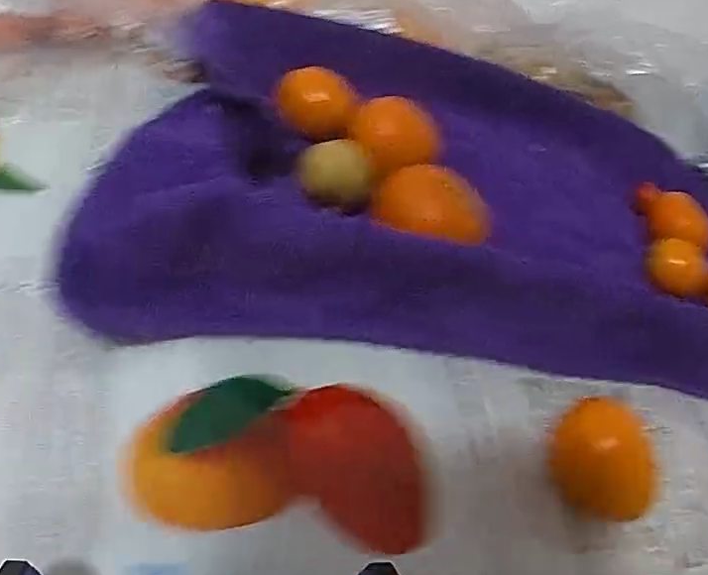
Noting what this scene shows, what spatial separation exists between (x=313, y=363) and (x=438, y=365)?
44 millimetres

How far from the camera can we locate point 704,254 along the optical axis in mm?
316

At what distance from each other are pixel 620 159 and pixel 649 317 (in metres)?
0.223

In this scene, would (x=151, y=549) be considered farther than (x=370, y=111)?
No

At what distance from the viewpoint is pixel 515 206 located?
0.952 ft

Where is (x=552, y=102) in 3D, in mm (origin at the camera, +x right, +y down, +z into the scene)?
(134, -124, 376)

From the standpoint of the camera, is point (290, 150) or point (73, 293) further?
point (290, 150)

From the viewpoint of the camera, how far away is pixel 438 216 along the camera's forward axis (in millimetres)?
207

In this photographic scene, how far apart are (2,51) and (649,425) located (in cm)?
35.2

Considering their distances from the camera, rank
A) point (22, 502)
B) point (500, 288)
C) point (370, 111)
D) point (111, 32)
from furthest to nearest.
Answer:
point (111, 32), point (370, 111), point (500, 288), point (22, 502)

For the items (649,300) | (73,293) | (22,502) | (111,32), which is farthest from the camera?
(111,32)

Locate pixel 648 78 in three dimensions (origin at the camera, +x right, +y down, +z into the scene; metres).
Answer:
(0.238, -0.172, 0.425)

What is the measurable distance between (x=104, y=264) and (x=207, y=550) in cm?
7.9

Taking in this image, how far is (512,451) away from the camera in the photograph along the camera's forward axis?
0.183 meters

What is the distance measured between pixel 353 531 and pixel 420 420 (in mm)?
45

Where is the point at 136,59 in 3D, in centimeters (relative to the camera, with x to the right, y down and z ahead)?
(-10.5, -12.4, 29.1)

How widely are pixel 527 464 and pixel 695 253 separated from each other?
0.180 meters

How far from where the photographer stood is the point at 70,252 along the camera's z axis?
0.151 meters

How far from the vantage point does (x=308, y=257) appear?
6.62 inches

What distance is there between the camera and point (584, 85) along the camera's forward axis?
1.393ft

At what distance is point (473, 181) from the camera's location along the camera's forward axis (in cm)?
28.9

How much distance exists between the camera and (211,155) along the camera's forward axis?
173mm

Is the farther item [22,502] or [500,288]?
[500,288]
